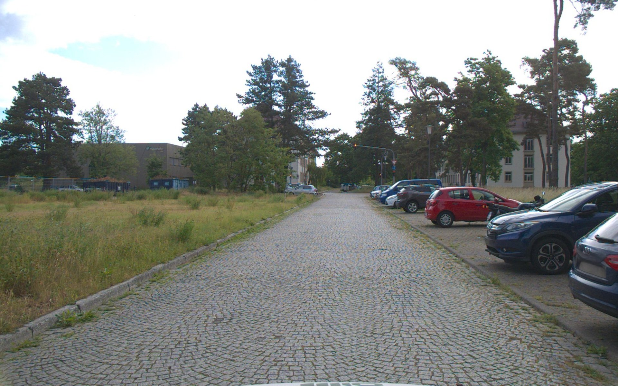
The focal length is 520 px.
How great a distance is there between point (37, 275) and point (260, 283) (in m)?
3.14

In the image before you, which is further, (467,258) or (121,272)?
(467,258)

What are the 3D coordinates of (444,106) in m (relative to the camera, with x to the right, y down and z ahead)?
(15.14, -9.20, 60.09)

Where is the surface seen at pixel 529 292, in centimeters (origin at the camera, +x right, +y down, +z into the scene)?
(324, 147, 782)

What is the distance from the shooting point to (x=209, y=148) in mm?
59415

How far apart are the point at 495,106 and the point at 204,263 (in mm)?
66372

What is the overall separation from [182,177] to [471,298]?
5375 cm

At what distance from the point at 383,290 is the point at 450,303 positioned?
3.49 ft

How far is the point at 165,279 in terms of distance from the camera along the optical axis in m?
8.95

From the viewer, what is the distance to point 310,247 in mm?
12717

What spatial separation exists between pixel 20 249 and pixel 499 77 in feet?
232

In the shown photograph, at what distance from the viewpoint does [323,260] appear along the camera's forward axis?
10415 mm

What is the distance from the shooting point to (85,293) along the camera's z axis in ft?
23.7

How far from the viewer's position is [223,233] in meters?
15.4

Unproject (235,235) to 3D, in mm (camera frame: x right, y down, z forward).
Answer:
(-2458, 1351, 16239)

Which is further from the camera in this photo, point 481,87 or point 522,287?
point 481,87

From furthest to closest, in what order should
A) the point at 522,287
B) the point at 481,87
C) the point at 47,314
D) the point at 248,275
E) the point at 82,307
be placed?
the point at 481,87 > the point at 248,275 > the point at 522,287 > the point at 82,307 > the point at 47,314

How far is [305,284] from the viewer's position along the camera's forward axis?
26.6 ft

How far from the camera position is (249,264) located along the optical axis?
33.4 feet

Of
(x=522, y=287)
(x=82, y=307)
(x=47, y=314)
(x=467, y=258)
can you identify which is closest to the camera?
(x=47, y=314)

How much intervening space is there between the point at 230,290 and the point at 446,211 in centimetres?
1346

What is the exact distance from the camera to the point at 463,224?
66.9 feet

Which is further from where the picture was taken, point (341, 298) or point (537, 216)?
point (537, 216)
